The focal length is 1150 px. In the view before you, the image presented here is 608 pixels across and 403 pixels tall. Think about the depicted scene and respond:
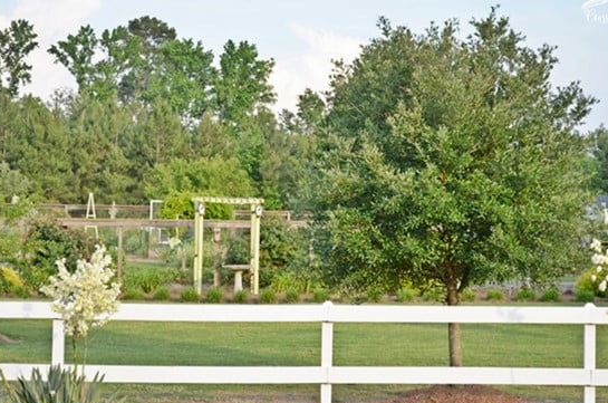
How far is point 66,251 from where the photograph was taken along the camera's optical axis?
26722mm

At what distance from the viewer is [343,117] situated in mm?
14551

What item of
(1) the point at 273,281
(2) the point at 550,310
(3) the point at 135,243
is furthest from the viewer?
(3) the point at 135,243

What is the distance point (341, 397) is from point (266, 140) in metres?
43.1

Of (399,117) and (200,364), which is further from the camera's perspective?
(200,364)

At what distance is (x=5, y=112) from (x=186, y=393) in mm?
40034

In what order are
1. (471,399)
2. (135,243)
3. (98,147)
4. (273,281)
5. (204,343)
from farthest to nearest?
(98,147)
(135,243)
(273,281)
(204,343)
(471,399)

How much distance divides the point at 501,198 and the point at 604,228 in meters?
1.78

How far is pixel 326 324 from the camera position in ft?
32.3

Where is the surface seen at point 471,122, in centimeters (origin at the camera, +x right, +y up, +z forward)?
(190, 90, 1303)

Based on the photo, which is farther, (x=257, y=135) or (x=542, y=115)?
(x=257, y=135)

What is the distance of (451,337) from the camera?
13087 mm

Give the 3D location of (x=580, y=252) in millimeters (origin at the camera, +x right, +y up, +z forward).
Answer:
(3278, -608, 13587)

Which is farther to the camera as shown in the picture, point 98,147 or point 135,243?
point 98,147

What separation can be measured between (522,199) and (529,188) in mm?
165

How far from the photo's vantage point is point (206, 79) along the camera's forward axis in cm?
7327

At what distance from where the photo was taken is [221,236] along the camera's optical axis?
111ft

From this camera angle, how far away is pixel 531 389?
14.1 metres

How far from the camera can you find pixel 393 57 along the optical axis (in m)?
14.1

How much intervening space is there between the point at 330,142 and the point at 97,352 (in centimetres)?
559

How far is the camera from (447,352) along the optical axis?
18.0m

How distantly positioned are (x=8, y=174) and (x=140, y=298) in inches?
892

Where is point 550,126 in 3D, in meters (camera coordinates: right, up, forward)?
(2.97, 0.90, 13.79)
